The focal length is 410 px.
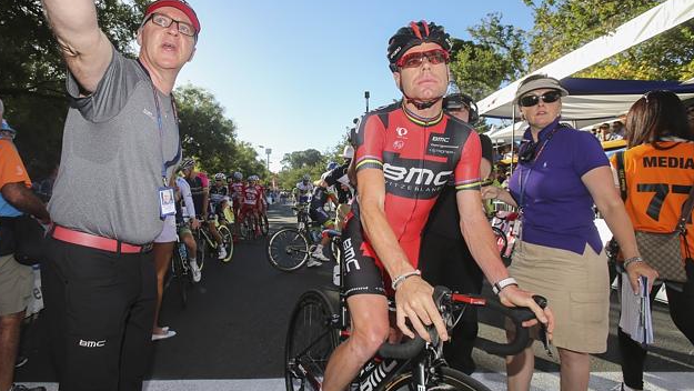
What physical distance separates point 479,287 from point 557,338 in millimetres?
701

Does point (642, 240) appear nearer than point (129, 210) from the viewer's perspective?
No

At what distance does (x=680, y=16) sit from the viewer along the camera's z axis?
4906mm

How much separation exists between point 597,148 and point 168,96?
8.21ft

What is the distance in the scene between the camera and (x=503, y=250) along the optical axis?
32.1 feet

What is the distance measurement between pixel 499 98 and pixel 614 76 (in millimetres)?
9328

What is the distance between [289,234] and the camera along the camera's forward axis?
9567mm

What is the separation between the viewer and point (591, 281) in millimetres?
2508

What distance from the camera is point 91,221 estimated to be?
5.67 feet

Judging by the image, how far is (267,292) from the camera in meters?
7.14

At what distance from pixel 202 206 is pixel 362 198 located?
8537 mm

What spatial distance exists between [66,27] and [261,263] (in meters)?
9.18

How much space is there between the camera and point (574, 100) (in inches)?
303

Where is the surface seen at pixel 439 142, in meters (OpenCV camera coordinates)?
(0.51, -0.29, 2.26)

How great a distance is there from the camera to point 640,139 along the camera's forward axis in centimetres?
290

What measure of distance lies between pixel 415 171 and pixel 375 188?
1.21ft

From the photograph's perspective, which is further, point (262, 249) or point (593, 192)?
point (262, 249)

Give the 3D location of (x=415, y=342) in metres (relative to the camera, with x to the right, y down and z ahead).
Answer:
(0.23, 0.50, 1.38)

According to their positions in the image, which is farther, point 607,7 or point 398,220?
point 607,7

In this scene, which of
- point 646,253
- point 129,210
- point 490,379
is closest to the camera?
point 129,210

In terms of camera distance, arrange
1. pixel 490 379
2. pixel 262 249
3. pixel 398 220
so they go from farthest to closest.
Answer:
pixel 262 249 > pixel 490 379 > pixel 398 220

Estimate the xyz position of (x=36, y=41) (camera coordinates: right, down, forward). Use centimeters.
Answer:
(-1341, -663, 1758)

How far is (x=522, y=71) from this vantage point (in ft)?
115
